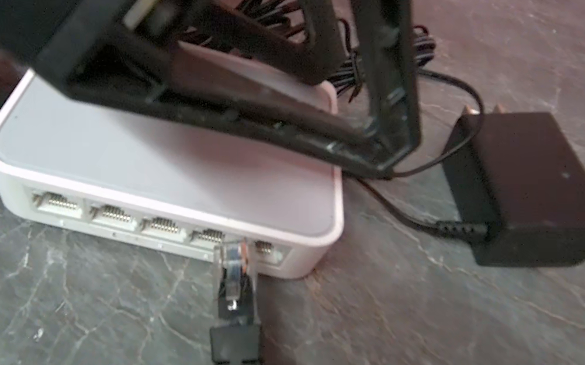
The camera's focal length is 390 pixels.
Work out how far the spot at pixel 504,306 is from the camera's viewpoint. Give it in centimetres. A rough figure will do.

Maybe 15 cm.

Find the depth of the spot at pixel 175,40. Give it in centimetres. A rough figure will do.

It's about 6 cm away.

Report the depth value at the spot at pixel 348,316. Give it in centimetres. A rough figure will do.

It's about 13 cm away.

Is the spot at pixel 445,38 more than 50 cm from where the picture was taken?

no

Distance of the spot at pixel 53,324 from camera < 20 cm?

yes

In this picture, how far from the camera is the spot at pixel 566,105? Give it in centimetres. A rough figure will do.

24 cm or so.

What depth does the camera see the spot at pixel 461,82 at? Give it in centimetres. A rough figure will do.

Somewhere near 22 cm.

